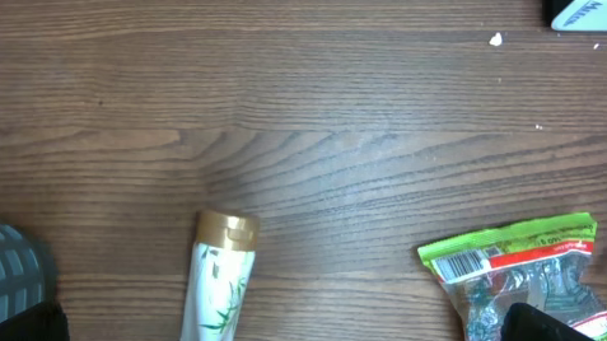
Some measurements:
Query: Which direction, right or left, would you tug the packet @ (519, 262) to get it nearer the middle of the image?
Result: left
Query: If this photo were mirrored top-to-bottom, would the gold cap @ (228, 230) appear on the left or right of the packet @ (519, 262)?
Result: left
